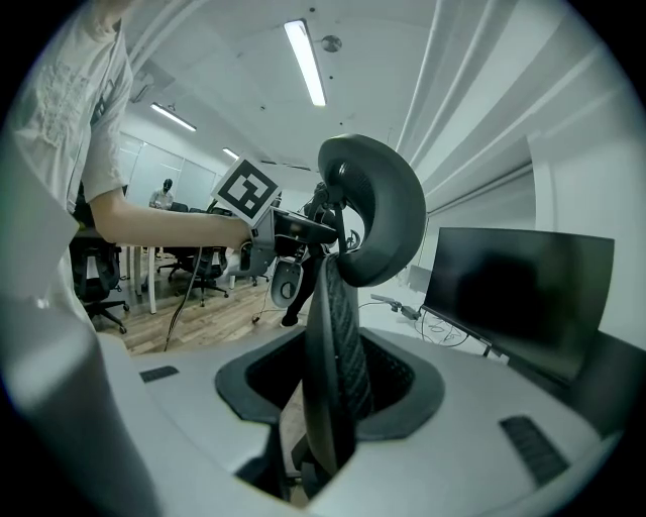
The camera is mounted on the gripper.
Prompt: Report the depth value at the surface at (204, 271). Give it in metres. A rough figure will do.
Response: 1.37m

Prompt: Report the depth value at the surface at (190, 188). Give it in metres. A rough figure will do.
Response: 3.12m

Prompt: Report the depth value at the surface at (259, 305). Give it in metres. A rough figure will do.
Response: 1.81m

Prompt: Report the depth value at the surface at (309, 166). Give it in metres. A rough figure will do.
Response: 4.49m

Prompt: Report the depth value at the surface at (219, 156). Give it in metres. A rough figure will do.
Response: 3.73m

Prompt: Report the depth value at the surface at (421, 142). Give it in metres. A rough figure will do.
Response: 1.05m

